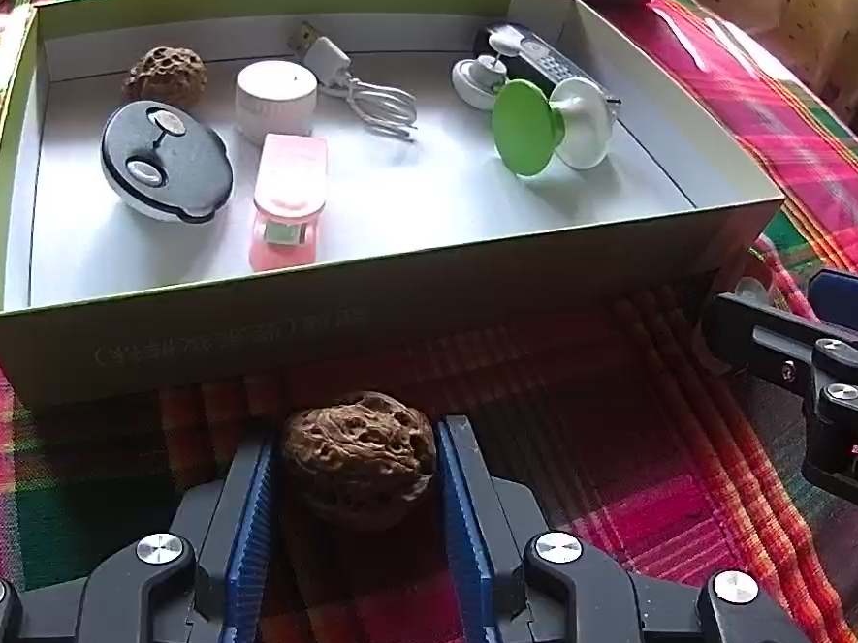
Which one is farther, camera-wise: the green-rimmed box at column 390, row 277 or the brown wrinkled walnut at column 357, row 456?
the green-rimmed box

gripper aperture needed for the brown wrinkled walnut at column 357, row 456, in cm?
about 2.7 cm

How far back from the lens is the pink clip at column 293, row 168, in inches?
about 6.0 in

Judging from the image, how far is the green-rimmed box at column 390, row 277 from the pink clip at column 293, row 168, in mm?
about 46 mm

